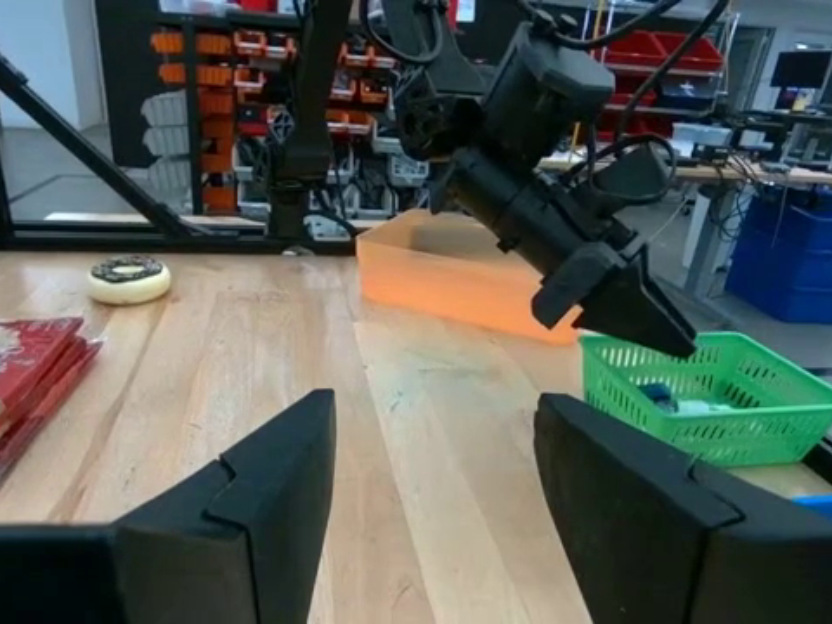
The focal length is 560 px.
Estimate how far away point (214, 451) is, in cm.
37.7
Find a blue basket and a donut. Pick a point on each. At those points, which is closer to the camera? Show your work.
Blue basket: pixel (824, 222), depth ~ 254.8 cm
Donut: pixel (130, 278), depth ~ 59.0 cm
Compare the depths: 59.0 < 254.8
Closer: donut
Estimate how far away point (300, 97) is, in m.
0.630
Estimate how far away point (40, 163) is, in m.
3.717
